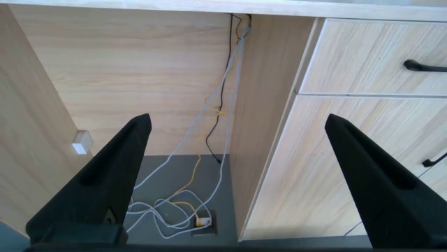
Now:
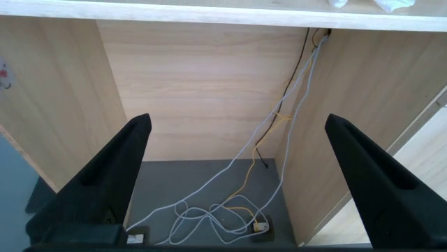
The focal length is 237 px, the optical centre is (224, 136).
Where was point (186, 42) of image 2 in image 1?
[110, 35]
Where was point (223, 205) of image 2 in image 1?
[169, 200]
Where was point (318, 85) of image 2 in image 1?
[244, 77]
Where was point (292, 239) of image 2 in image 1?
[235, 234]
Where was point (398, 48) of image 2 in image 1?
[276, 36]
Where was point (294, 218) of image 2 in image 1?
[236, 213]
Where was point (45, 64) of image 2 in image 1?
out of view
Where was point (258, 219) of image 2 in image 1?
[199, 214]
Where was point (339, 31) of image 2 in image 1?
[254, 23]
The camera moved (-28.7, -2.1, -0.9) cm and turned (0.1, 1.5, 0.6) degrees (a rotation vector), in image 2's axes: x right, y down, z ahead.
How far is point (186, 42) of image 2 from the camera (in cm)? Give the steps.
Same point in image 1: (110, 35)
Lens distortion: small
With the camera's turn undone = (110, 35) rotated by (-0.1, -1.5, -0.6) degrees = (101, 35)
Disparity in x = 101 - 186 = -85 px
Pixels from centre = 101 - 224 = -123 px
Depth = (focal length * move right - pixels from centre * move ahead) / disparity = (237 * (-28.7) - (-123) * (-0.9)) / (-85) = (-6801.9 - 110.7) / (-85) = -6912.6 / (-85) = 81.3 cm
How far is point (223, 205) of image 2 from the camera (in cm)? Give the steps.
Same point in image 1: (169, 200)
Lens distortion: small
With the camera's turn undone = (169, 200) rotated by (-0.1, -1.5, -0.6) degrees = (163, 201)
Disparity in x = 163 - 223 = -60 px
Pixels from centre = 163 - 224 = -61 px
Depth = (focal length * move right - pixels from centre * move ahead) / disparity = (237 * (-28.7) - (-61) * (-0.9)) / (-60) = (-6801.9 - 54.9) / (-60) = -6856.8 / (-60) = 114.3 cm
